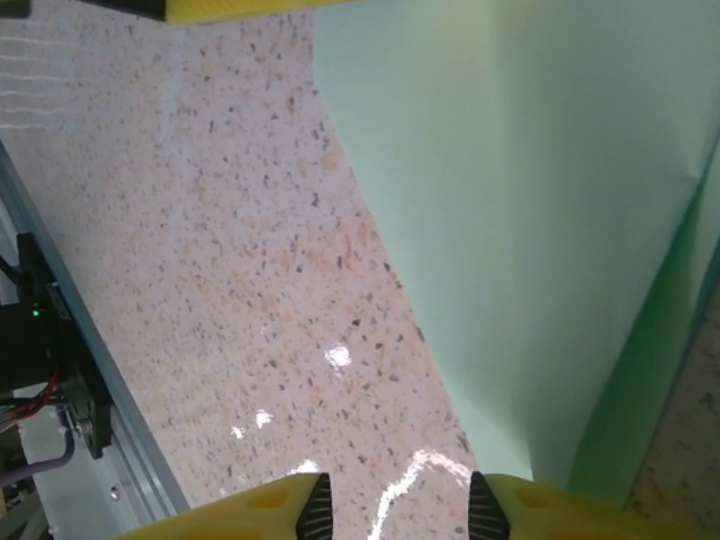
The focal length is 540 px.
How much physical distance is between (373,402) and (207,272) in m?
0.094

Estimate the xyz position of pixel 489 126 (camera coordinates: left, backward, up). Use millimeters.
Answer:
(-23, -94, 25)

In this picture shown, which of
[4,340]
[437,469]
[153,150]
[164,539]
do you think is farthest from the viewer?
[4,340]

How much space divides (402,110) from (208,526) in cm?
8.2

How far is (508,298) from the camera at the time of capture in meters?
0.096

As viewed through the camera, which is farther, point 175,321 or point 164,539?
point 175,321

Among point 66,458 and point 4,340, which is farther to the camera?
point 66,458

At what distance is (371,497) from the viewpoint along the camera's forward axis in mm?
141

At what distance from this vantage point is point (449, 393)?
11.2 cm

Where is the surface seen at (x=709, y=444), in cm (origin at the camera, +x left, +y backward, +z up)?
(-5.0, -7.2, -2.5)

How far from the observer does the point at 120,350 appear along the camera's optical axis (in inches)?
12.36

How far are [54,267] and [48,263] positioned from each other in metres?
0.014

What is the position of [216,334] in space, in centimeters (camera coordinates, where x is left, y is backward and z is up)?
(5.3, -20.2, -2.4)

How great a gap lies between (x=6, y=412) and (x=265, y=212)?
346 millimetres

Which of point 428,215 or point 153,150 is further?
point 153,150

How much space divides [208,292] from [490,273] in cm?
13.0

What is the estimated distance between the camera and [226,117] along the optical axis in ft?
0.552

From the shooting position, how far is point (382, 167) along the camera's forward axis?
0.385ft

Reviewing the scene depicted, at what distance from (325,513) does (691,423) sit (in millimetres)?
58

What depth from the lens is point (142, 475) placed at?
331mm

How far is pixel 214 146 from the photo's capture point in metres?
0.178

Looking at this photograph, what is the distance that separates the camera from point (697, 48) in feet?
0.221

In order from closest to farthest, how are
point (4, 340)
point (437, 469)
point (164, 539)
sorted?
point (164, 539), point (437, 469), point (4, 340)
